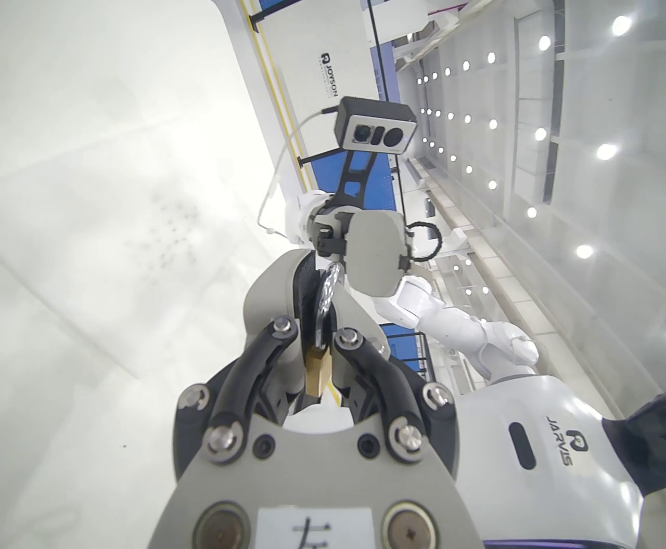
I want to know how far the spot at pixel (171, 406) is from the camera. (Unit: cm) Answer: 27.8 cm
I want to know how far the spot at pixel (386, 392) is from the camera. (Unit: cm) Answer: 7.2 cm
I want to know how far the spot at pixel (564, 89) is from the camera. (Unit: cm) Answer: 459.5 cm
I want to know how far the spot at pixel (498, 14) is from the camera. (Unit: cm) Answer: 529.3 cm
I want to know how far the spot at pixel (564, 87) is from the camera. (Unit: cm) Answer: 457.2 cm
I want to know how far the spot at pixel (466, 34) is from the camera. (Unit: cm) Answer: 637.6 cm
